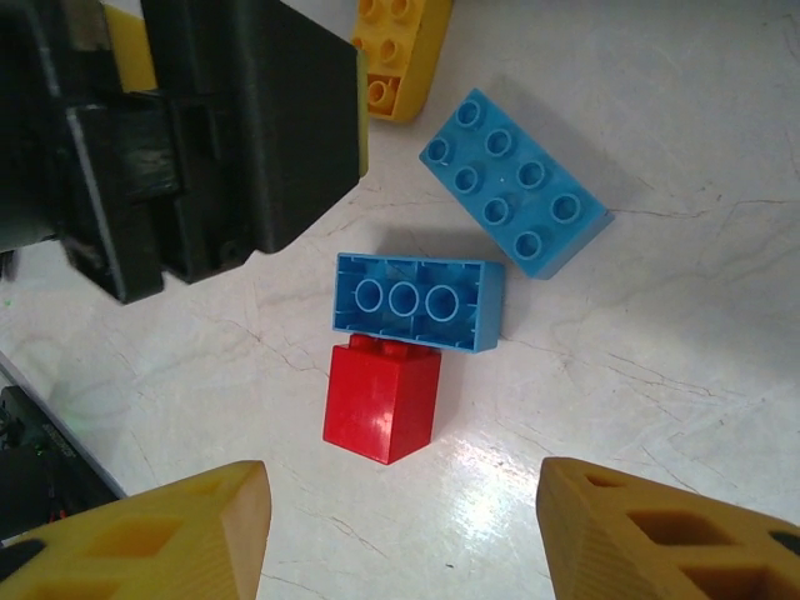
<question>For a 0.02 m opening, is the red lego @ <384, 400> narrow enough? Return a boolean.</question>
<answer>false</answer>
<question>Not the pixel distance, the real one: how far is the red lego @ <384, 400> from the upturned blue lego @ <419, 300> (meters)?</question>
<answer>In the real scene, the red lego @ <384, 400> and the upturned blue lego @ <419, 300> are separated by 0.038 m, point to point.</answer>
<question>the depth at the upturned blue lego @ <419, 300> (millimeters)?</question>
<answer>The depth of the upturned blue lego @ <419, 300> is 179 mm.</answer>
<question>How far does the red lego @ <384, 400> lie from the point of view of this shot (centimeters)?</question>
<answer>From the lens, the red lego @ <384, 400> is about 17.7 cm away.</answer>
